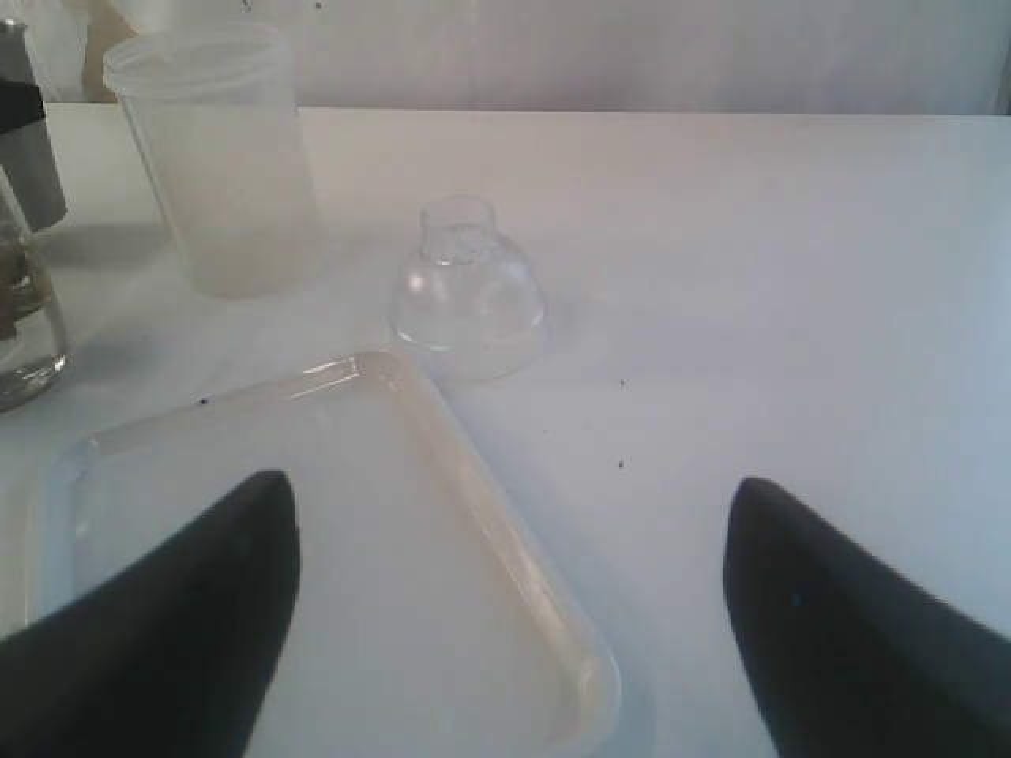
### What width must the gripper clear to close on the dome lid near (468, 299)?
It measures about 8 cm.

### distance from camera to the tray near (528, 577)?
About 30 cm.

